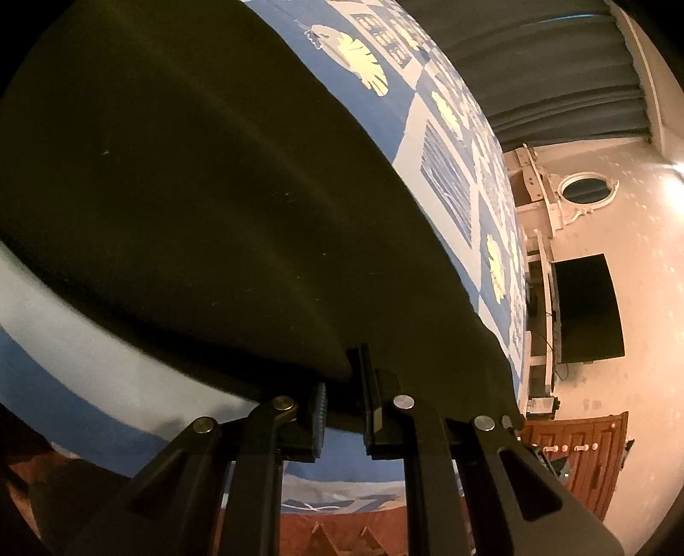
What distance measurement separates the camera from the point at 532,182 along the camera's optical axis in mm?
1838

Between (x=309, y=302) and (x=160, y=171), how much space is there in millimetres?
88

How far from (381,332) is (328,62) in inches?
9.59

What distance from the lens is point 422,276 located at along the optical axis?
19.0cm

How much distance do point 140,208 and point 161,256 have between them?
0.069 ft

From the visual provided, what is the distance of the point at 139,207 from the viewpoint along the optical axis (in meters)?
0.071

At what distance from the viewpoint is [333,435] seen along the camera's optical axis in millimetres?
130

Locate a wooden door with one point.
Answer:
(577, 462)

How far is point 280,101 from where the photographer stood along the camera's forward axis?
0.126m

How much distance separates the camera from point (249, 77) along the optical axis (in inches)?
4.37

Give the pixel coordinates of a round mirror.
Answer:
(588, 190)

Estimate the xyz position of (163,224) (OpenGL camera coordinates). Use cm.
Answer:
(-6.6, 2.3, -7.8)

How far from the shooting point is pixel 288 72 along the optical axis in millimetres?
127

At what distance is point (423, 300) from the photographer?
0.188 m

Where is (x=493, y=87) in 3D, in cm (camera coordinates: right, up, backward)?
(156.3, 207.0, -180.0)

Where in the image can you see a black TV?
(590, 308)

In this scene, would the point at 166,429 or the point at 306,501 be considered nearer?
the point at 166,429

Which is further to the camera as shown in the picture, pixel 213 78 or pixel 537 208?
pixel 537 208

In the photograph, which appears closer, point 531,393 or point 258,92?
point 258,92

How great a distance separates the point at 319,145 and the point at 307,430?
15.0 centimetres
